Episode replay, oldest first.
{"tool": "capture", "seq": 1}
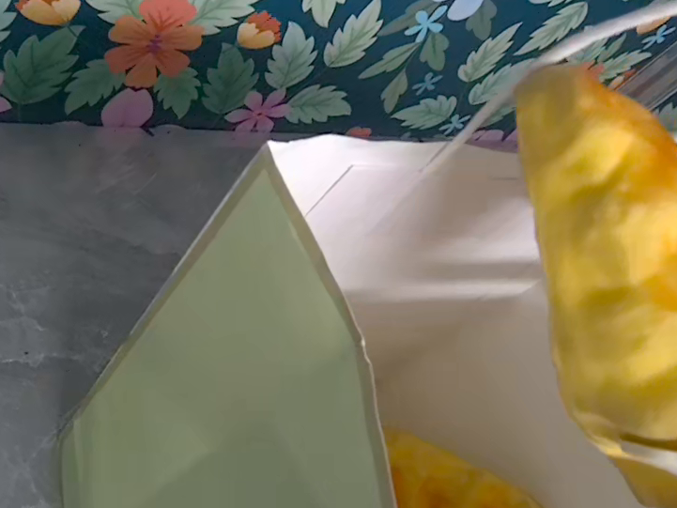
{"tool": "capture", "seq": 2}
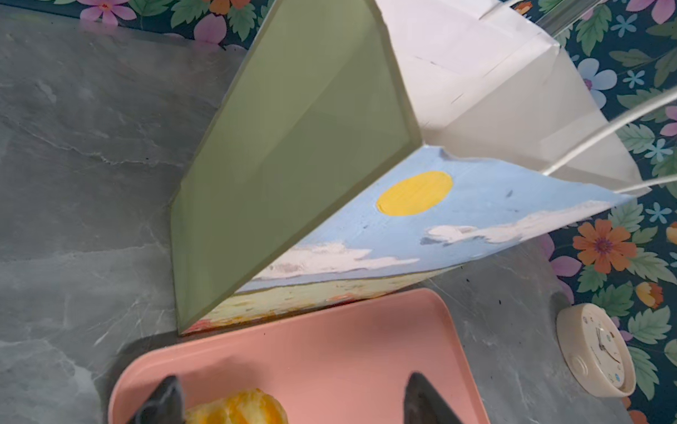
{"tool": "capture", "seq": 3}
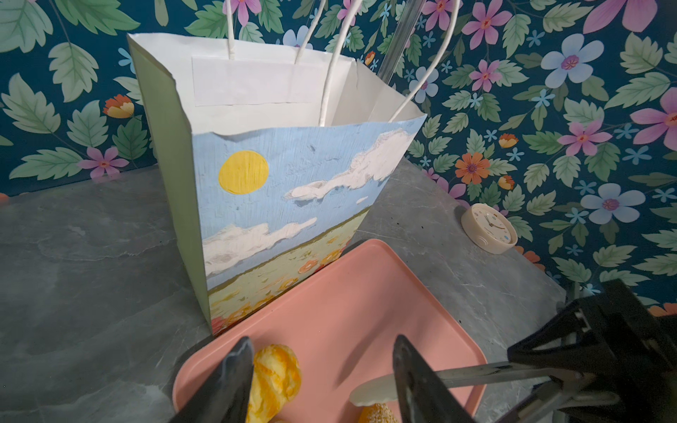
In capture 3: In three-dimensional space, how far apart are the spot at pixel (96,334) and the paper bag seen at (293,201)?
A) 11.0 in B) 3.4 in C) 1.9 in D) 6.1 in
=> A
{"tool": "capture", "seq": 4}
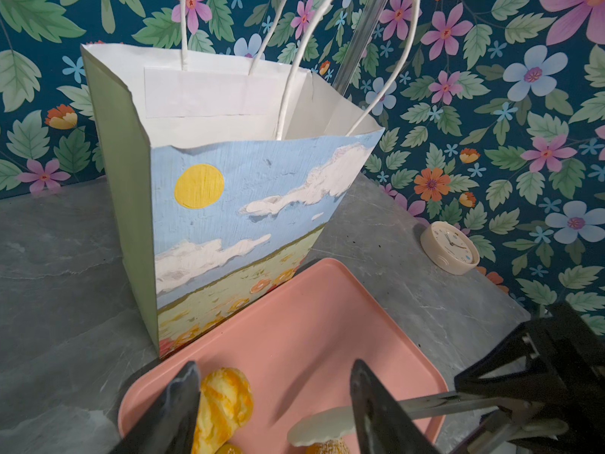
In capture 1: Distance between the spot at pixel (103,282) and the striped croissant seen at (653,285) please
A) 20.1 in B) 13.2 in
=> B
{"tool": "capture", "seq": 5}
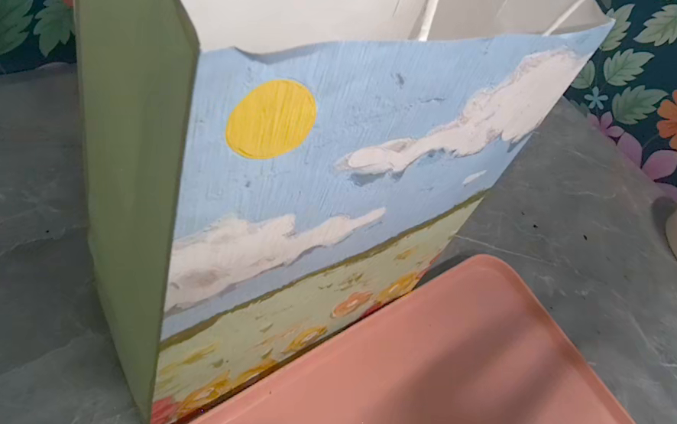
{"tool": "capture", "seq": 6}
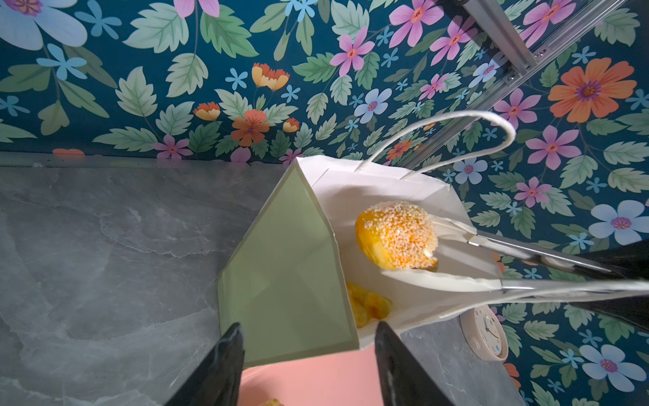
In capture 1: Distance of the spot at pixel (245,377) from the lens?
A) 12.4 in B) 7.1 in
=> B
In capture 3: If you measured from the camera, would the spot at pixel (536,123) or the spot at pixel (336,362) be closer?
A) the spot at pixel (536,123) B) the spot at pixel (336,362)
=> B
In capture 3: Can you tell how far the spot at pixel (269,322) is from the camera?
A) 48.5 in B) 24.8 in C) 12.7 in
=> C
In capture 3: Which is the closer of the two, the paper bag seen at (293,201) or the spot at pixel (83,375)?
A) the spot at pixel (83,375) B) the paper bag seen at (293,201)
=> B
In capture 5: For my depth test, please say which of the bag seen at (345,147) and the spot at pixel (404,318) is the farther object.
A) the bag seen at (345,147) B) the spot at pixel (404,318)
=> B
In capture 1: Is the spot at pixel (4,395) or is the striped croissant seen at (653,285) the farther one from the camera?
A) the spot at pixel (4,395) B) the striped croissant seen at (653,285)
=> A
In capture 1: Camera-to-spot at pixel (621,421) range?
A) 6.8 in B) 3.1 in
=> A
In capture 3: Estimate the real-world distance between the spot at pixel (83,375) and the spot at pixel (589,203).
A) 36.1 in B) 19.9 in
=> A
